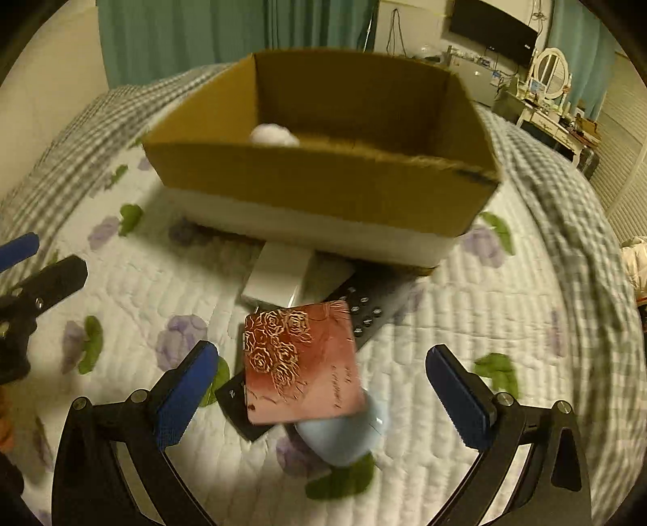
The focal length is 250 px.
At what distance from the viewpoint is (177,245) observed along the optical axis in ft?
0.62

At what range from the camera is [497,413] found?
55mm

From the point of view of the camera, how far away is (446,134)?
0.18 metres

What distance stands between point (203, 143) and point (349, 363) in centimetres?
14.3

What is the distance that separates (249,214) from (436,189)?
0.11 meters

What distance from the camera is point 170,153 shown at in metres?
0.12

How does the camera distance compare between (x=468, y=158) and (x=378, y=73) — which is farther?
(x=378, y=73)

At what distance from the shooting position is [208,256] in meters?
0.19

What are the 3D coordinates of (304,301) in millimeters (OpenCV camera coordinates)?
(-13, 20, 170)

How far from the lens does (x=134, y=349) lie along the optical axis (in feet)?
0.45

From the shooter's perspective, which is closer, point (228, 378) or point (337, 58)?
point (228, 378)

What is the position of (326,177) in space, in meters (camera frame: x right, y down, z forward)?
(0.002, -0.045, 0.114)

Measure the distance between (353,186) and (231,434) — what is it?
16.0 cm

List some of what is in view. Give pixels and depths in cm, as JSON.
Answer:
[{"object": "white box", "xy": [279, 279], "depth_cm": 17.0}, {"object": "red rose-embossed card", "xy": [299, 364], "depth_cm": 13.4}, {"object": "cardboard box", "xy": [324, 182], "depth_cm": 11.7}, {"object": "black remote", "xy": [364, 312], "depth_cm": 15.9}]

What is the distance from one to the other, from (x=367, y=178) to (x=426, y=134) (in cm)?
20.1

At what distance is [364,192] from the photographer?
0.12m

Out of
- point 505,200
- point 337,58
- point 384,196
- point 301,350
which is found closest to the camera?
point 384,196

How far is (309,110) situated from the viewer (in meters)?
0.25
